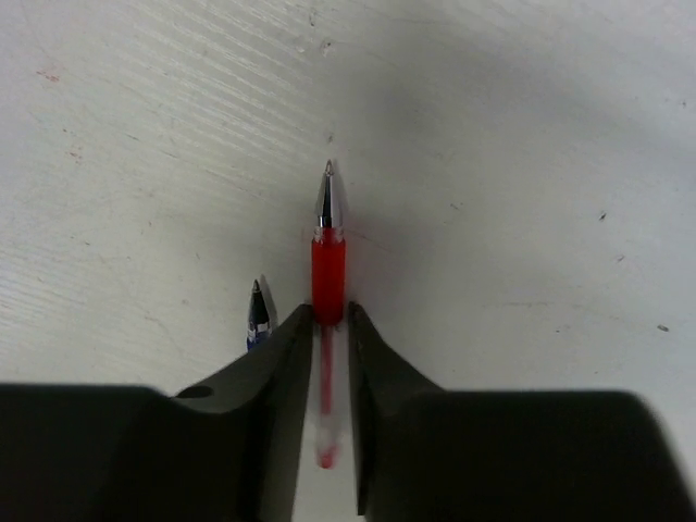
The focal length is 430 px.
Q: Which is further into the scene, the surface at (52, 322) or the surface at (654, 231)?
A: The surface at (52, 322)
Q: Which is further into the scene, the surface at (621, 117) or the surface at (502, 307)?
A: The surface at (502, 307)
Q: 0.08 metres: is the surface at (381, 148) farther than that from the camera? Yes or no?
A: Yes
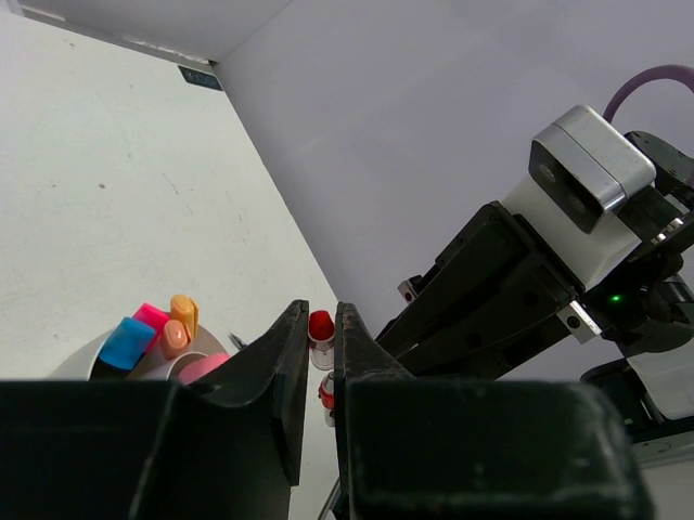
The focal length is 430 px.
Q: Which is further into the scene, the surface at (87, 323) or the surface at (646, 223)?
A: The surface at (87, 323)
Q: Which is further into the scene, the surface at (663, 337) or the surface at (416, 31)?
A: The surface at (416, 31)
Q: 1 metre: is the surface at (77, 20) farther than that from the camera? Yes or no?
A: No
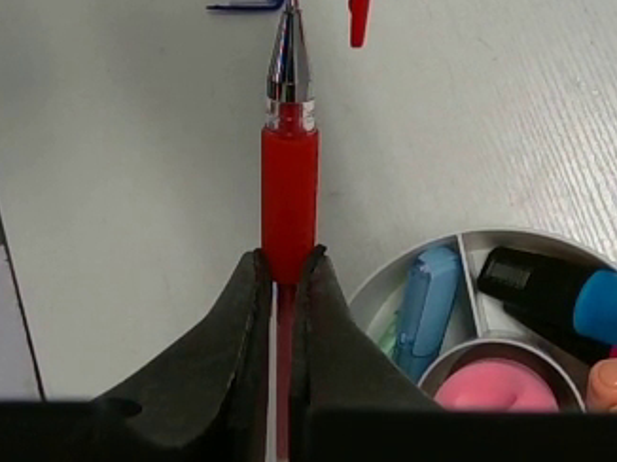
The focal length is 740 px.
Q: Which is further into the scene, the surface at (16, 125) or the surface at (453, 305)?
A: The surface at (16, 125)
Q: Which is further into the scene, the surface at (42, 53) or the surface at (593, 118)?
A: The surface at (42, 53)
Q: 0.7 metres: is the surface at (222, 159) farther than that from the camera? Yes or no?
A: No
